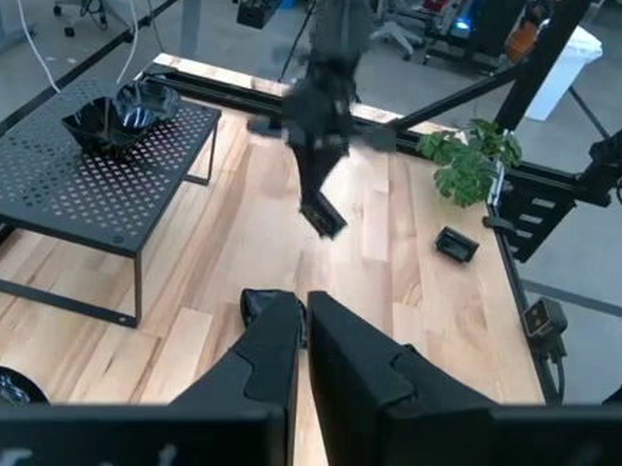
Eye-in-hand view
Is it more than 20 cm from the camera to the plate at x=323, y=213? Return a boolean. -> True
Does the spot at x=341, y=95 or the spot at x=575, y=142 sit farther from the camera? -> The spot at x=575, y=142, I'd say.
By how much does the camera's distance to the spot at x=518, y=258 exceed its distance to the spot at x=526, y=93? -> My estimate is 21.5 cm.
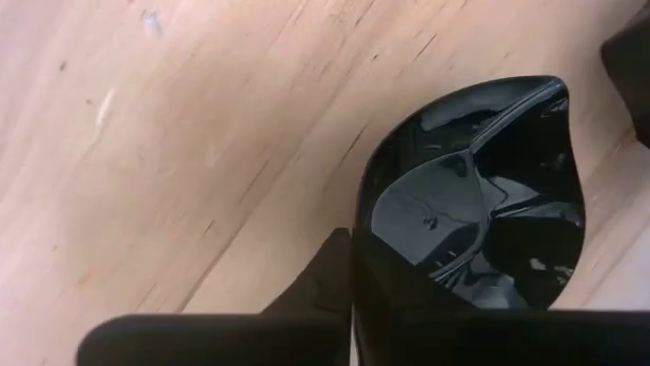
Is it more than 4.5 cm from the camera to the leaf-shaped plate at x=479, y=192? Return a boolean. -> True
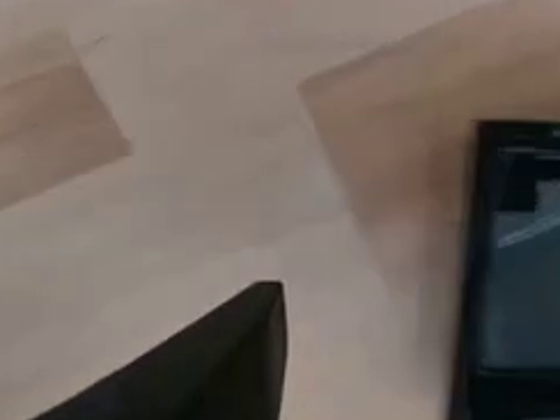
Is it more than 8 cm from the camera to the spot at x=267, y=265? Return a boolean. -> True
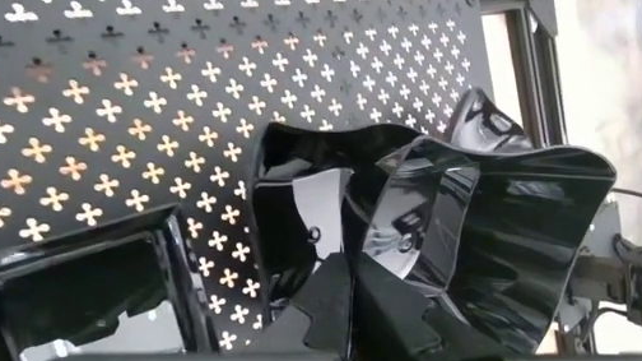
Is it more than 7.6 cm from the camera to the spot at x=194, y=92? Return a boolean. -> True
